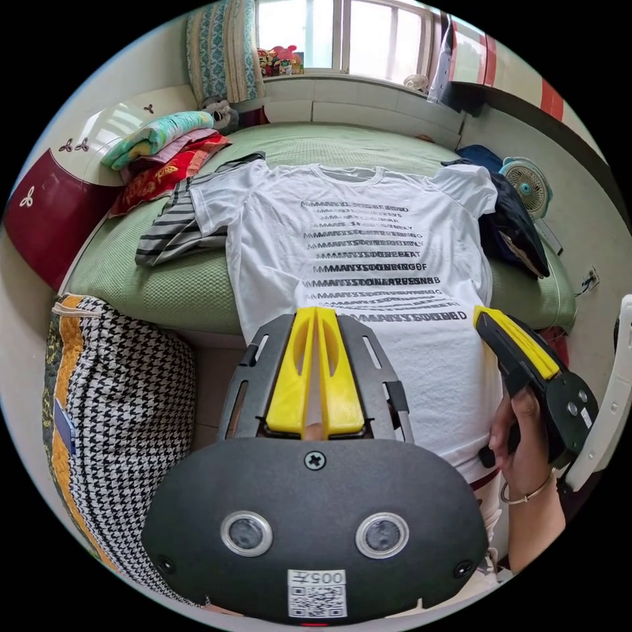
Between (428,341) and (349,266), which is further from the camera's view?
(349,266)

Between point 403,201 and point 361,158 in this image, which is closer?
point 403,201

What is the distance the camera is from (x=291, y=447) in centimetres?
5.0

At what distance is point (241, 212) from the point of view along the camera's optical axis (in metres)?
0.305

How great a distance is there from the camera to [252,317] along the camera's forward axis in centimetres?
28.7

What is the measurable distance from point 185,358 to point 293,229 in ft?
1.835

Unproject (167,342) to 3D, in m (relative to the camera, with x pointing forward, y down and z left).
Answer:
(0.447, 0.068, 0.453)

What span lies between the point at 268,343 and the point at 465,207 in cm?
52.6

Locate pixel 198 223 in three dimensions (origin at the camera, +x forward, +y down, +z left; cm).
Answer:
(30.1, -19.7, 24.3)

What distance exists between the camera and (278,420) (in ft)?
0.207

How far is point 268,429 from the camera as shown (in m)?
0.063

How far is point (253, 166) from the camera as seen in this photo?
0.363 meters

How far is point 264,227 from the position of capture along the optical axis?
32.1cm

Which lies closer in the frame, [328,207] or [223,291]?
[223,291]

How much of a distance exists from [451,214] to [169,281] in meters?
0.639

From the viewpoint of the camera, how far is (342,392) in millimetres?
74

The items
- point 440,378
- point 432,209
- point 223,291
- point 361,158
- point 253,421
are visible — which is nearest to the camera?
point 253,421

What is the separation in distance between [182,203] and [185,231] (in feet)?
0.367

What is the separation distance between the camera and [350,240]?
0.318m

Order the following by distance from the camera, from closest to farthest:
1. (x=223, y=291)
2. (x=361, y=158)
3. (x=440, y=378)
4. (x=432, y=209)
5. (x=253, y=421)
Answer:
1. (x=253, y=421)
2. (x=440, y=378)
3. (x=223, y=291)
4. (x=432, y=209)
5. (x=361, y=158)

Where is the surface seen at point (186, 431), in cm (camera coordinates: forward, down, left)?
(48.8, 39.8, 46.8)

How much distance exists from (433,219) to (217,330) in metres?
0.522

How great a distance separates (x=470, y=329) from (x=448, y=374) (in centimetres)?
7.8
